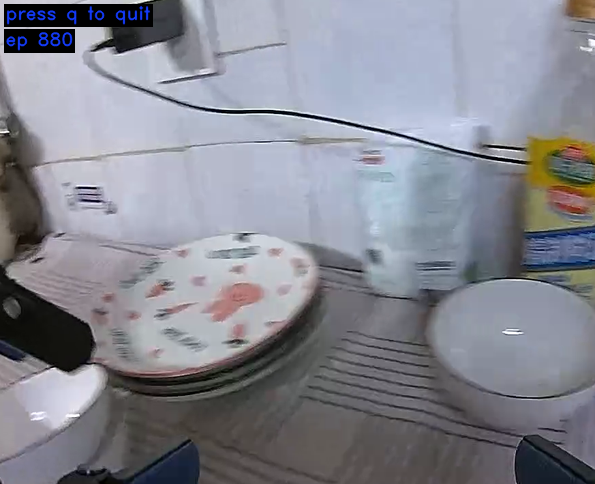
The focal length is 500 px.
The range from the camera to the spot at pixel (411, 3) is 361 millimetres.
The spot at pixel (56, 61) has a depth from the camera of 597 millimetres.
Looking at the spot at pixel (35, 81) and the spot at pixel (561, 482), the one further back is the spot at pixel (35, 81).
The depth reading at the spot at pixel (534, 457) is 103 millimetres.
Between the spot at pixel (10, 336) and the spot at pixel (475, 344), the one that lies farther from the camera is the spot at pixel (475, 344).
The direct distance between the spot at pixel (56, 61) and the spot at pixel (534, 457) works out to 691 millimetres.
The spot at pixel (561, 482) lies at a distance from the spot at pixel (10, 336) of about 148 millimetres.
